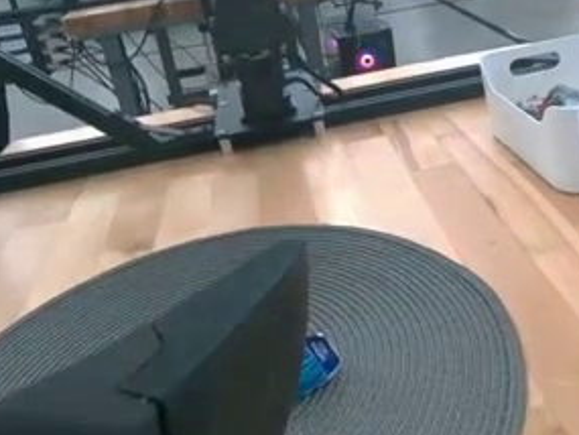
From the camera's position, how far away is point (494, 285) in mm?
439

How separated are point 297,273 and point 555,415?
287mm

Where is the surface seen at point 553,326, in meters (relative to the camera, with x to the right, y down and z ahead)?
(0.163, 0.068, 0.389)

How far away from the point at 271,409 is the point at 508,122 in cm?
56.5

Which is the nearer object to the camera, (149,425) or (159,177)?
(149,425)

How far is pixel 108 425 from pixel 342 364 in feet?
1.176

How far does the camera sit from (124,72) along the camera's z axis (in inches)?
78.07

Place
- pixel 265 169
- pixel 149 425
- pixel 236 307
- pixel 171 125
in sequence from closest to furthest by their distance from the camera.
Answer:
pixel 149 425
pixel 236 307
pixel 265 169
pixel 171 125

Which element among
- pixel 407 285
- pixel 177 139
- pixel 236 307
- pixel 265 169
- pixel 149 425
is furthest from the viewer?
pixel 177 139

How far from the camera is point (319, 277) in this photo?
0.494 m

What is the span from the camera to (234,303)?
0.083 metres

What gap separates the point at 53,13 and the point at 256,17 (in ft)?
4.692

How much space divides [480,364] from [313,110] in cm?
44.6

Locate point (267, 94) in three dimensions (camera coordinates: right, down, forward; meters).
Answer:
(-0.023, -0.141, 0.757)

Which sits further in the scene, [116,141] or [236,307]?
[116,141]

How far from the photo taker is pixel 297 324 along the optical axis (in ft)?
0.329

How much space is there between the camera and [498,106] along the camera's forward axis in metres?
0.616

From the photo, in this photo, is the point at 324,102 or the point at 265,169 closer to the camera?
the point at 265,169

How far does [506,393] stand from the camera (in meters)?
0.351

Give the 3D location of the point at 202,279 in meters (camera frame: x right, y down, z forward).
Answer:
(-0.063, 0.046, 0.528)

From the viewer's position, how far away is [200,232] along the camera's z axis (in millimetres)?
601

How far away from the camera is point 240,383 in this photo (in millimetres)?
79

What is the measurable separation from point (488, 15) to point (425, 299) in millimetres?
3992
